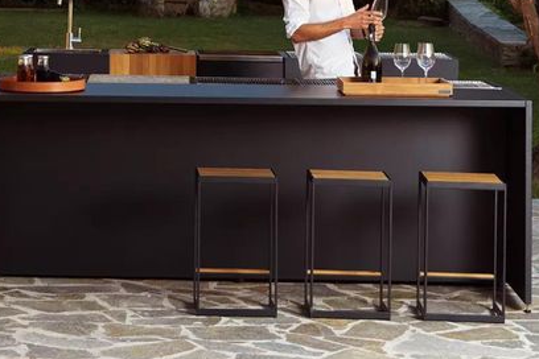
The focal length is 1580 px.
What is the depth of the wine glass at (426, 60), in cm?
708.2
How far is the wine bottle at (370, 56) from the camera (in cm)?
705.1
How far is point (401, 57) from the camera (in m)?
7.070
